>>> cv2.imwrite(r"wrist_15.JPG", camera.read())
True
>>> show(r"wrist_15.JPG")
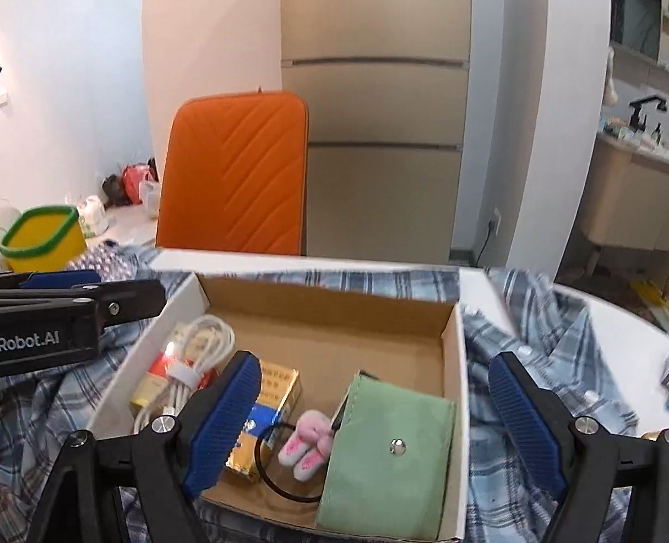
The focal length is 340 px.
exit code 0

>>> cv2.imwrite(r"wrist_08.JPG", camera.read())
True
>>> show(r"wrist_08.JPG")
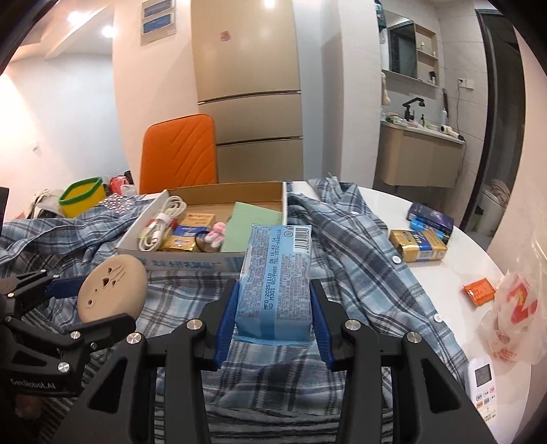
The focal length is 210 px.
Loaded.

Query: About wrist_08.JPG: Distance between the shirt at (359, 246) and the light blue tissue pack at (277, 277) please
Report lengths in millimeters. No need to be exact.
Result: I get 155mm.
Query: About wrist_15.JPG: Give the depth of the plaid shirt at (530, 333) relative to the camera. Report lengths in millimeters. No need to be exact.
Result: About 270mm.
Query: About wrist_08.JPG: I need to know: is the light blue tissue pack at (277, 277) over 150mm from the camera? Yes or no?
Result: no
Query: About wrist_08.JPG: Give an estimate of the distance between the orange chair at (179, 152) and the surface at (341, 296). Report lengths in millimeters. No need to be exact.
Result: Close to 666mm.
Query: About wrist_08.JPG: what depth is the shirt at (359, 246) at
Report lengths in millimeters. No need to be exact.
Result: It's 231mm away.
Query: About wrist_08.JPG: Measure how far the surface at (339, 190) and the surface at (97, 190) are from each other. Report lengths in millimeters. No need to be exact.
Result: 565mm or so.
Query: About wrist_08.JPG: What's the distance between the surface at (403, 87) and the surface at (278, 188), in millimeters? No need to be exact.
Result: My estimate is 1690mm.
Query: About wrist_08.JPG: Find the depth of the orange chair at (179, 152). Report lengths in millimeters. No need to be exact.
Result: About 628mm from the camera.
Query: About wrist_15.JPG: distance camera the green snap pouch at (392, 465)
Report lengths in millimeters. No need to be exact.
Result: Roughly 163mm.
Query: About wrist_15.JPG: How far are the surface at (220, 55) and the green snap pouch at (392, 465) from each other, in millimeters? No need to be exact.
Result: Straight line: 1602mm.
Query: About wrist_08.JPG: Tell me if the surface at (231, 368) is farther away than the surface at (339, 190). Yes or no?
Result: no
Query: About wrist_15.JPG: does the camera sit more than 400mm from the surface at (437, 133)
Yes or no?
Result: yes
